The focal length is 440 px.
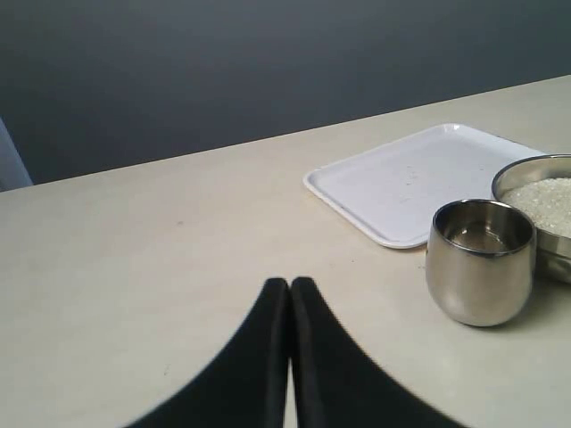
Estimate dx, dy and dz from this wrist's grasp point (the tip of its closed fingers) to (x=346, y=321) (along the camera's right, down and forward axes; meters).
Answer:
(0.050, 0.074, 0.245)

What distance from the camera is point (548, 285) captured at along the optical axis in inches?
14.85

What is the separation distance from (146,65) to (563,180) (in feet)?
2.323

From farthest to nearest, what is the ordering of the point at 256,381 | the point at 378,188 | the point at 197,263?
the point at 378,188 → the point at 197,263 → the point at 256,381

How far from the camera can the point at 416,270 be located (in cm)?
41.0

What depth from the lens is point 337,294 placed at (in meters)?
0.396

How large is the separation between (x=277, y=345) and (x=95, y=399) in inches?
12.30

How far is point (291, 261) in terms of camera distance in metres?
0.445

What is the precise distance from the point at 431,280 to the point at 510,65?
2.675 ft

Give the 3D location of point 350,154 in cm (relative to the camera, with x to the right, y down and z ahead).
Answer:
(9.7, -5.8, 64.3)

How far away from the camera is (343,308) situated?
38.0cm

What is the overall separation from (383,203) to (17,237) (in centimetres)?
45.2

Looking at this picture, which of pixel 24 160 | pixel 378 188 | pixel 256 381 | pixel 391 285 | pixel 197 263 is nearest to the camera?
pixel 256 381

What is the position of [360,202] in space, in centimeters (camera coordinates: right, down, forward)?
(9.2, 1.0, 52.2)

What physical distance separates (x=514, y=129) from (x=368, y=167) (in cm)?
23.0

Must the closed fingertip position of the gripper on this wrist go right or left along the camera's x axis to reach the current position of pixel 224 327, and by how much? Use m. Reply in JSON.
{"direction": "left", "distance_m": 0.053}

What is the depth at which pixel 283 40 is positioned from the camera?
864 millimetres

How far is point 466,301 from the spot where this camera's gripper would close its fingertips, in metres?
0.254

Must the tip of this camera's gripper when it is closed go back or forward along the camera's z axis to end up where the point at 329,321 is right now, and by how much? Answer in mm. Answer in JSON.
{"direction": "back", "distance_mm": 30}

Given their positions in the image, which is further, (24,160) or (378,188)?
(24,160)

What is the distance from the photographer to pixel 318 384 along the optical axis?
69mm

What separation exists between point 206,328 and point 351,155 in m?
0.350

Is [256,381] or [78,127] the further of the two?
[78,127]

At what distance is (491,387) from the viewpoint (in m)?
0.301

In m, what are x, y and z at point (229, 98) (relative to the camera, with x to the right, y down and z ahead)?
(-0.111, -0.196, 0.900)

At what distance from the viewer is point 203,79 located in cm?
87.2
